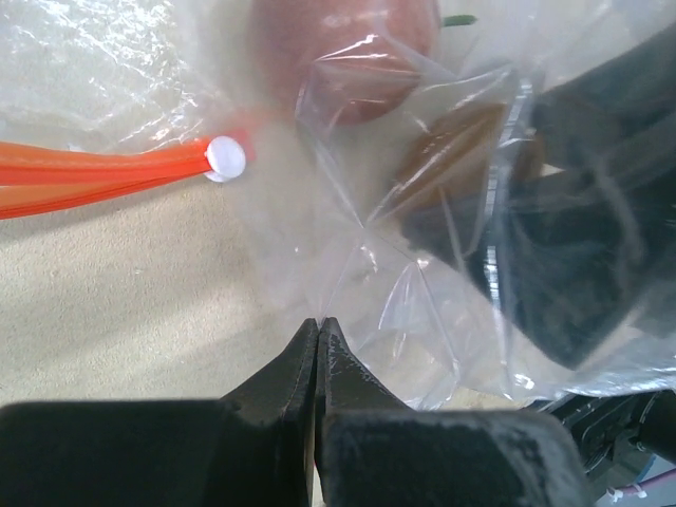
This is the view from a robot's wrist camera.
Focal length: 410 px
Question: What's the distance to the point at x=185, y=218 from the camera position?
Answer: about 0.162m

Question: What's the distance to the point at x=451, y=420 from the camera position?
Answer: about 0.033m

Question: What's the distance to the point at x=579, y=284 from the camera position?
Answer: about 0.122m

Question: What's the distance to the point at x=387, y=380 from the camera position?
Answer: about 0.237m

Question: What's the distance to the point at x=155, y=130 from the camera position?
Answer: about 0.149m

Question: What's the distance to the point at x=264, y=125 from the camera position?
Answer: about 0.167m

